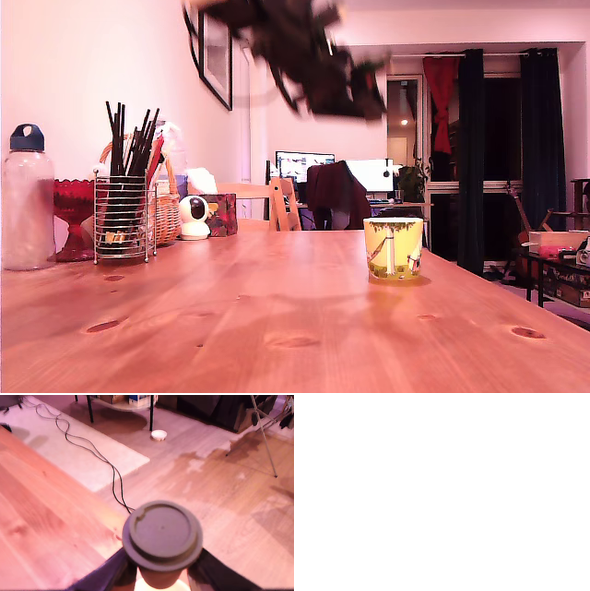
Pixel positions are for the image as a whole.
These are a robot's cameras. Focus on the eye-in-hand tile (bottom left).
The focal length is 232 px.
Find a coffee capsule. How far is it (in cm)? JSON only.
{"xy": [162, 536], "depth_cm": 9.8}
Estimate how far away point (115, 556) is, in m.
0.104
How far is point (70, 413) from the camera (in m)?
2.441
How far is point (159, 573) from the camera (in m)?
0.096
